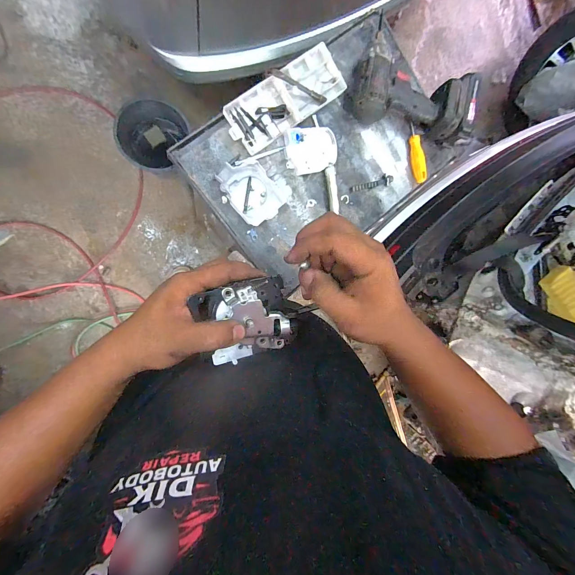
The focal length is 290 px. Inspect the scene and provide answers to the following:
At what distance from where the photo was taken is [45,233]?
1.175 meters

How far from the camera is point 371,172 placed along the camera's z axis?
576 millimetres

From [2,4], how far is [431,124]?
166.8 centimetres

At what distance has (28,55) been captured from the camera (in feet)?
3.747

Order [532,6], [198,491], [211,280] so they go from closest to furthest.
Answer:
[198,491], [211,280], [532,6]

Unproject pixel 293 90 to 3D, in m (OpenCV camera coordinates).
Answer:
(0.010, -0.345, 0.514)

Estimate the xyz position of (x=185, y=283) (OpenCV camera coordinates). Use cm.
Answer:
(-9.9, -0.4, 28.5)

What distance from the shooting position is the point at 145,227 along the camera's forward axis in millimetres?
1278

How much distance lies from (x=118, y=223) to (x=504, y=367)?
1.443 metres

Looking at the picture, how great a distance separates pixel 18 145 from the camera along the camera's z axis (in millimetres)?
1146

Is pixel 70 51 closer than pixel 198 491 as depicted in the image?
No

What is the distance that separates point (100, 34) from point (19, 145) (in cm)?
55.8

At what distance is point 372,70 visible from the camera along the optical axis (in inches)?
20.00

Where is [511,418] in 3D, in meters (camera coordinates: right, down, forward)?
(0.261, 0.152, 0.342)

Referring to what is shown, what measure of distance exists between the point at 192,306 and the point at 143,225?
116.2 cm

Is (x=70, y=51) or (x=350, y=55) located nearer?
(x=350, y=55)

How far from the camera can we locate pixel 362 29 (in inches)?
21.67

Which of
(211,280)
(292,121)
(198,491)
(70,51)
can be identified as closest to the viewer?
(198,491)

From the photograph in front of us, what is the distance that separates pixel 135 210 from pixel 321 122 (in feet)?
3.332

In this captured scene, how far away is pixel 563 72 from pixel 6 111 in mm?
2224

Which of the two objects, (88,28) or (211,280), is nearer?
(211,280)

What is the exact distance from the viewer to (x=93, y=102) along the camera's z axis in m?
1.188

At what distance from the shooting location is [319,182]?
55.3 cm
